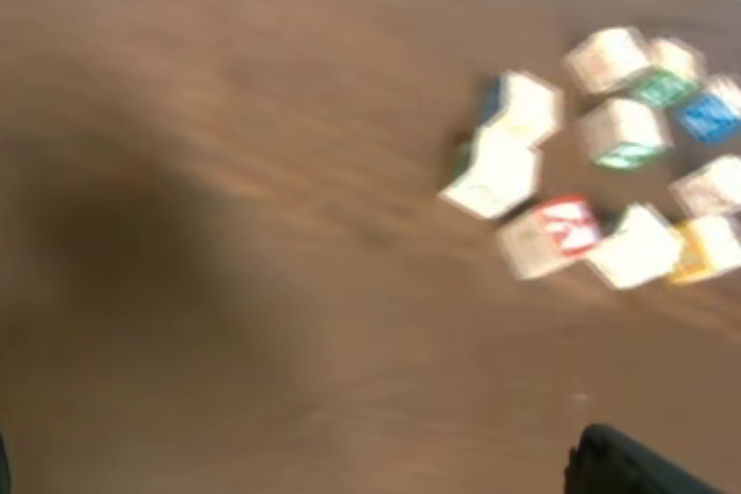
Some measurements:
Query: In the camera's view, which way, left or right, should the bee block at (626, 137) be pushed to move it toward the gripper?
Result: Left.
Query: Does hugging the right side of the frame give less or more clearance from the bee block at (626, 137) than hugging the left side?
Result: Less.
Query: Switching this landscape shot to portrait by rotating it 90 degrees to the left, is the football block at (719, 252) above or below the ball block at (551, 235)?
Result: Above.
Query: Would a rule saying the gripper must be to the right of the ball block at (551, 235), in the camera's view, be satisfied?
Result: No.
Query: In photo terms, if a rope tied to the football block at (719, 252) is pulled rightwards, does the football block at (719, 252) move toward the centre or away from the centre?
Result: Away from the centre.
